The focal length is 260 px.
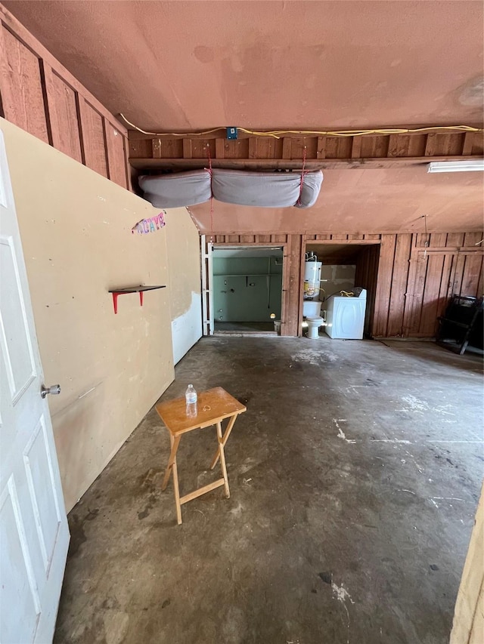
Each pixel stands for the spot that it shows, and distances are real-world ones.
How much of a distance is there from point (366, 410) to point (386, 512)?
123 cm

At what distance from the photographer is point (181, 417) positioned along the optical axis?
144cm

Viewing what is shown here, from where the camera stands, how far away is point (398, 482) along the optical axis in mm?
1764

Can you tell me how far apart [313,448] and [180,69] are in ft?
9.12

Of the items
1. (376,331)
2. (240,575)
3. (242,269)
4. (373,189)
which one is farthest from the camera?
(242,269)

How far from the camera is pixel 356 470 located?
1865mm

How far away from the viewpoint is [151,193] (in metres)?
2.48

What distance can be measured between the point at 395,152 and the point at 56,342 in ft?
10.3

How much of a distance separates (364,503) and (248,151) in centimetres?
297

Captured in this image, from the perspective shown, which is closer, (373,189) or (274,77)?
(274,77)

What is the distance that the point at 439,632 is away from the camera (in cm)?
103

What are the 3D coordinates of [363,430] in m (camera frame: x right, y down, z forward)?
(1.11, 1.00, 2.34)

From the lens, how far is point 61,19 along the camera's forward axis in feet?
3.97

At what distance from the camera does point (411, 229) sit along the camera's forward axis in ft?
16.3

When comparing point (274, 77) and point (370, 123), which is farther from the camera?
point (370, 123)

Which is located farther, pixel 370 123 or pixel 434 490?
pixel 370 123

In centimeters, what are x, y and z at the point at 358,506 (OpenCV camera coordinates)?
(72, 114, 158)

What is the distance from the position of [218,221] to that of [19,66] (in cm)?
361

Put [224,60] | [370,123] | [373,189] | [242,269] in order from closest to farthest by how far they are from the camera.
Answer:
1. [224,60]
2. [370,123]
3. [373,189]
4. [242,269]

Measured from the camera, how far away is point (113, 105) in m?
1.89

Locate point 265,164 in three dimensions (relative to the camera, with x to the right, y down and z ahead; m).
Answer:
(0.23, -1.52, 2.45)

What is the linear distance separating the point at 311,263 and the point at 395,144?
3093mm

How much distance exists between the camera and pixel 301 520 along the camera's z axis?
1.49m
